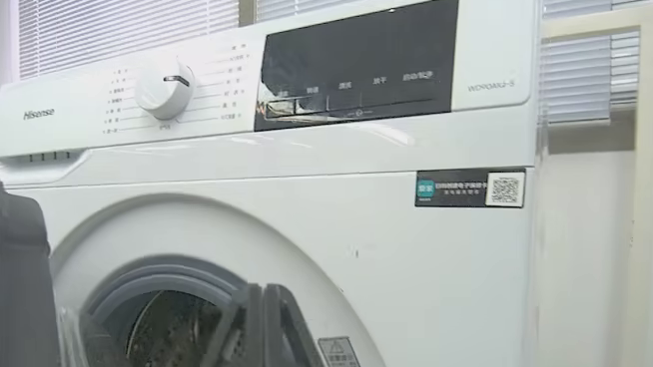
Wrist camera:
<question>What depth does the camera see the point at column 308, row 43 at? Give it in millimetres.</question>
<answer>about 375 mm</answer>
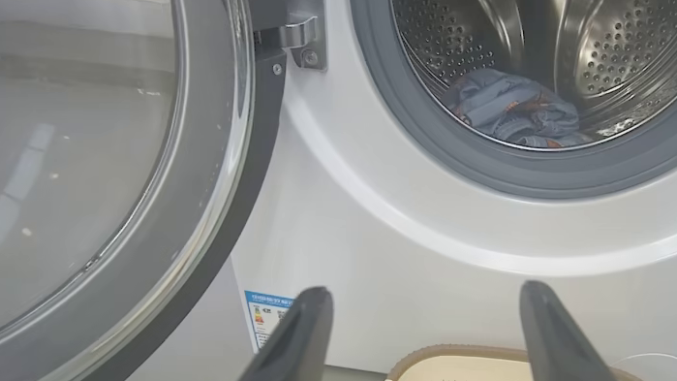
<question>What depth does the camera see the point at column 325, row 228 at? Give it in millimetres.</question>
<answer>about 457 mm</answer>
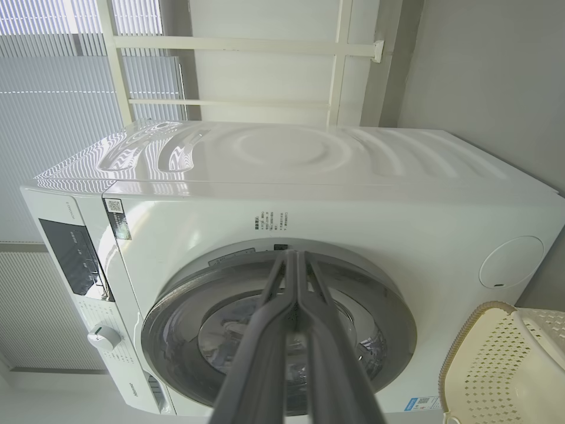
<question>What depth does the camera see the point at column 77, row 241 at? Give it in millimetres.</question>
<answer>about 415 mm</answer>
